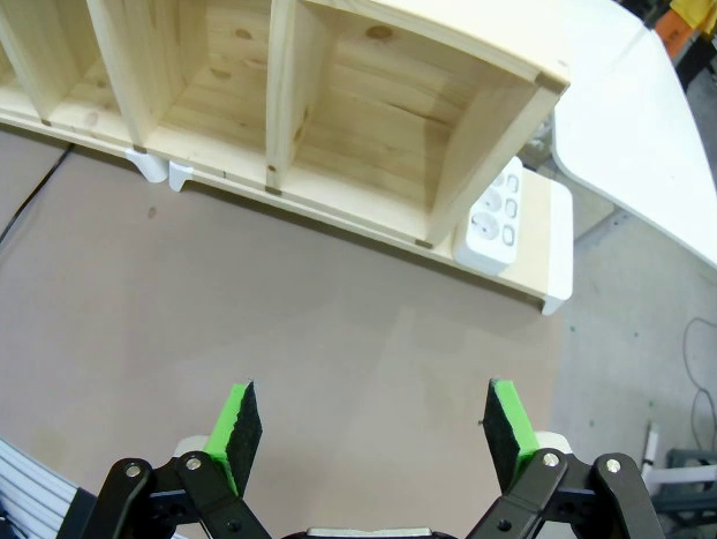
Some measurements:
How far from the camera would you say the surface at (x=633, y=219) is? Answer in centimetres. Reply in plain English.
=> The surface at (x=633, y=219) sits 198.6 centimetres from the camera.
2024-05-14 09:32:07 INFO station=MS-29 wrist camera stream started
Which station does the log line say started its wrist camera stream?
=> Station MS-29
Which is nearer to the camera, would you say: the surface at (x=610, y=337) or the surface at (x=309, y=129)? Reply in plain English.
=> Looking at the surface at (x=610, y=337) and the surface at (x=309, y=129), what sits nearer the lens is the surface at (x=309, y=129).
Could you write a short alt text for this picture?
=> A two-fingered robot gripper faces an empty wooden shelf unit on a brownish surface.
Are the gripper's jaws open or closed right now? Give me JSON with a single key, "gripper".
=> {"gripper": "open"}
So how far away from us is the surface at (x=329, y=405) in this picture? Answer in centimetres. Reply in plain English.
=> The picture puts the surface at (x=329, y=405) at a depth of 46.3 centimetres.
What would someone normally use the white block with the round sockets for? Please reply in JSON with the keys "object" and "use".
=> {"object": "power strip", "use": "plugging in and powering several electrical devices"}
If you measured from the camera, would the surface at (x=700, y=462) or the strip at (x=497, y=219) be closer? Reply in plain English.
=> Looking at the surface at (x=700, y=462) and the strip at (x=497, y=219), the camera sits closer to the strip at (x=497, y=219).
